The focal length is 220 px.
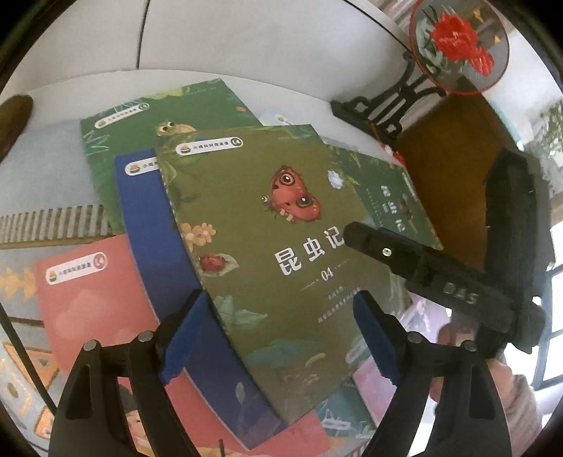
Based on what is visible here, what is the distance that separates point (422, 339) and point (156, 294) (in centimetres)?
13.4

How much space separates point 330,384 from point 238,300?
92 mm

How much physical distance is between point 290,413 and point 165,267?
0.405 feet

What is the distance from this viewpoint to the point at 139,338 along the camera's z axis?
6.6 cm

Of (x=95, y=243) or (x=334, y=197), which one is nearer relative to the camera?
(x=95, y=243)

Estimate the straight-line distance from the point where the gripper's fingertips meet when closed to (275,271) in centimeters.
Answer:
1.6

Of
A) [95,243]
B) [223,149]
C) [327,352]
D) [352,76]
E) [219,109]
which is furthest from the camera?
[352,76]

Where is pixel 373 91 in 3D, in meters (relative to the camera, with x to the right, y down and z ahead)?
(0.165, -0.249, 0.291)

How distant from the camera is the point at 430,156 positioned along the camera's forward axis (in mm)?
339

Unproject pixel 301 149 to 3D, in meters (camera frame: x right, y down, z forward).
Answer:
(0.022, -0.083, 0.198)

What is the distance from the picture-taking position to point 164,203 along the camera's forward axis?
4.91 inches

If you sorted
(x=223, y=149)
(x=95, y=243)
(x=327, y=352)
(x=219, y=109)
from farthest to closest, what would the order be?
(x=219, y=109) > (x=223, y=149) > (x=327, y=352) > (x=95, y=243)

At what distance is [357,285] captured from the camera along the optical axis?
6.56 inches

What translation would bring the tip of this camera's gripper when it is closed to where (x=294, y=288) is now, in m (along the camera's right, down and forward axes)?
(0.010, 0.001, 0.012)

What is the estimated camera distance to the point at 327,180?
197 millimetres

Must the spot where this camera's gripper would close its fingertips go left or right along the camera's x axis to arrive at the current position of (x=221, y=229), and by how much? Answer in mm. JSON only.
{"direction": "left", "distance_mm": 37}

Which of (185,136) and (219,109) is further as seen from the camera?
(219,109)

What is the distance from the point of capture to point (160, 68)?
187 mm

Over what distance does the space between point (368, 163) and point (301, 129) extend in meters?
0.119

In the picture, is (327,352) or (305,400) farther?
(327,352)

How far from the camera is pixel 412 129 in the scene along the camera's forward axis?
1.234 feet

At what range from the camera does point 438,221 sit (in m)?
0.326

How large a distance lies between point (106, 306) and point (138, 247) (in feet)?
0.148

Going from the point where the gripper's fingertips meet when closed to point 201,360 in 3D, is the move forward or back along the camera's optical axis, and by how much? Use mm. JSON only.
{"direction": "back", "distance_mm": 27}

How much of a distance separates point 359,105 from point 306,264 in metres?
0.304

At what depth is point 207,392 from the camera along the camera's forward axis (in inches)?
3.83

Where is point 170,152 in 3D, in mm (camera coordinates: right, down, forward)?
(-79, -60, 136)
